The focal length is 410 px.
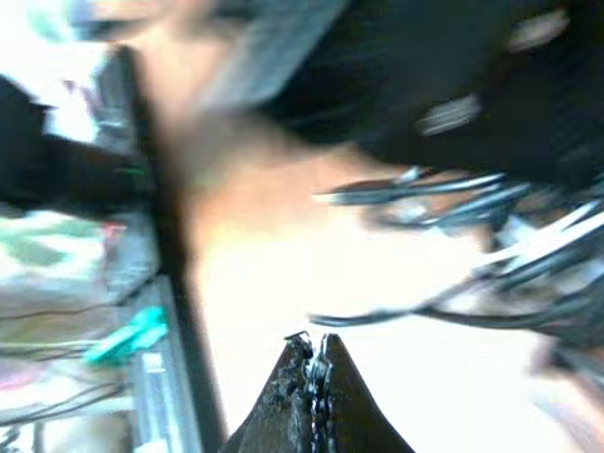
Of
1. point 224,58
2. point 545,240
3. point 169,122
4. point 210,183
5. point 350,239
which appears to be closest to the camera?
point 545,240

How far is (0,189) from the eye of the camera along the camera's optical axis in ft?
0.89

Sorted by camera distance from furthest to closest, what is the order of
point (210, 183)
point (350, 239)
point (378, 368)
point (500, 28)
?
point (210, 183)
point (350, 239)
point (378, 368)
point (500, 28)

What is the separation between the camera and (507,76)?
0.08 m

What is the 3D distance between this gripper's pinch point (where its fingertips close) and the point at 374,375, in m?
0.13

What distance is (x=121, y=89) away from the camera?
1.345 ft

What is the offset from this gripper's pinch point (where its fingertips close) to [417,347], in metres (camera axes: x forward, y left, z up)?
(0.108, -0.057, -0.026)

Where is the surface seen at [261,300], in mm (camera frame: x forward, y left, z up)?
(272, 27, -49)

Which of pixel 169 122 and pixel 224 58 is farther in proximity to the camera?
pixel 169 122

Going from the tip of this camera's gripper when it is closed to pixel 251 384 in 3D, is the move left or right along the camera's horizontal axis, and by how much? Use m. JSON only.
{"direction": "left", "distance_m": 0.033}

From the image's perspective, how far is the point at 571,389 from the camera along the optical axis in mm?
162

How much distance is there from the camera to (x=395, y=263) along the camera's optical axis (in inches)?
8.63

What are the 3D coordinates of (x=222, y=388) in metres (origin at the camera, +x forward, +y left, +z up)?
(0.276, 0.054, -0.109)

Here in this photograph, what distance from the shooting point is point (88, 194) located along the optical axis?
0.32 m

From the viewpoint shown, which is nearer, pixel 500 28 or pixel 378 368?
pixel 500 28

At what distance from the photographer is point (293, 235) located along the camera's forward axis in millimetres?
266

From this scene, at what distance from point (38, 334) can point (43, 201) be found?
1.47 metres

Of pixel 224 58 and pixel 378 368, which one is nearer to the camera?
pixel 378 368

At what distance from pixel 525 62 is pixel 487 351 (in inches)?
5.73

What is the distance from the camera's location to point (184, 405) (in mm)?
268

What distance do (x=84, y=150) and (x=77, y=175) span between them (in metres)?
0.03

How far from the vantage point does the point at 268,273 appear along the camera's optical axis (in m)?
0.27

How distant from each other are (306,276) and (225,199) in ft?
0.33

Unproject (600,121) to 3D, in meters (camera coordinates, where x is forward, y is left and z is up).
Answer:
(0.090, -0.067, 0.024)

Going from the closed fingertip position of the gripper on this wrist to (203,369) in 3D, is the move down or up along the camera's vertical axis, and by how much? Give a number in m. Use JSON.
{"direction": "down", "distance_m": 0.066}

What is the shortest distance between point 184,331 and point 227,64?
0.22m
